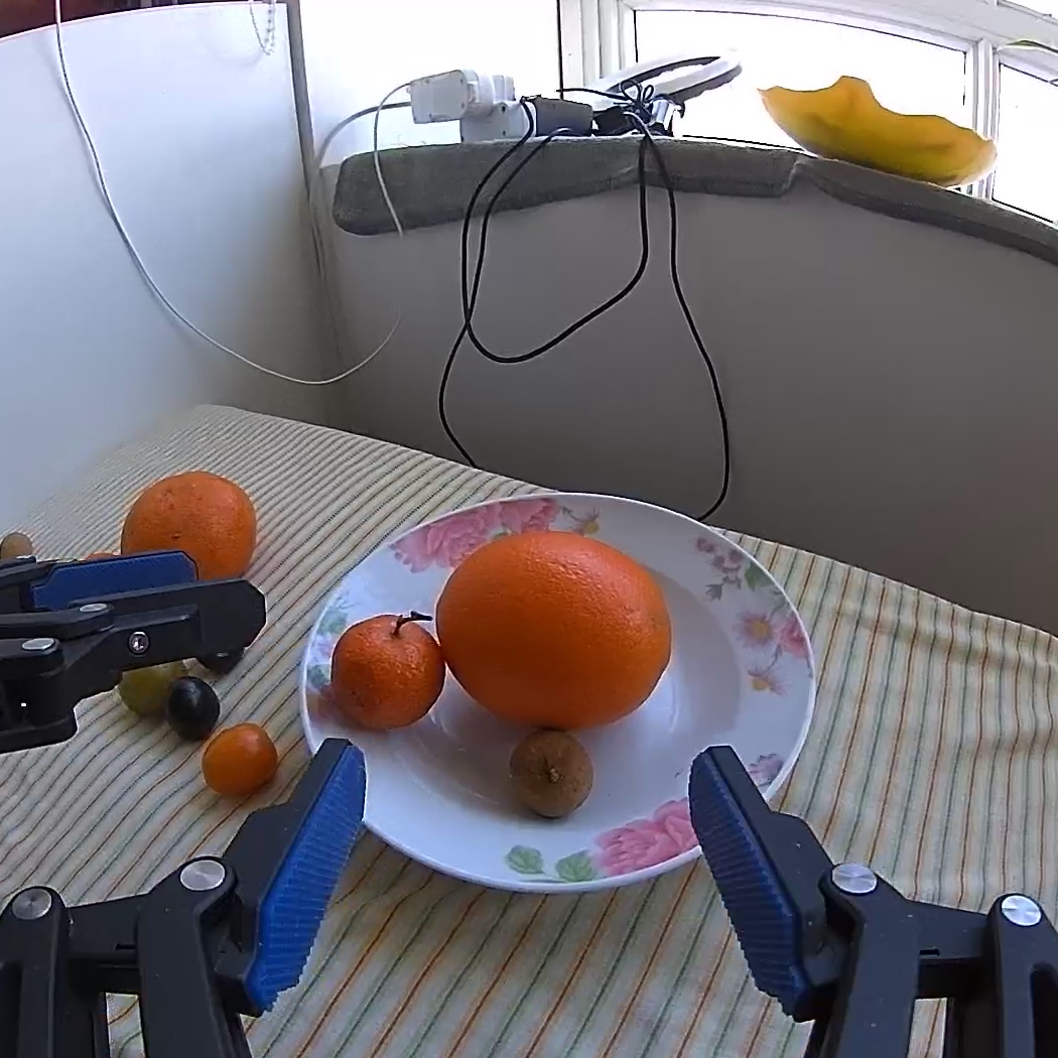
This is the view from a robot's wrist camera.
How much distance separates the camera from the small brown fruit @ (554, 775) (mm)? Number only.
173
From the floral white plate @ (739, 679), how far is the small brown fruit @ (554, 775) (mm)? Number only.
76
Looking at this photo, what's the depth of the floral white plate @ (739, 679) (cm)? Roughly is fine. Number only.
20
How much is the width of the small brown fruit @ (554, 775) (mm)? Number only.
26
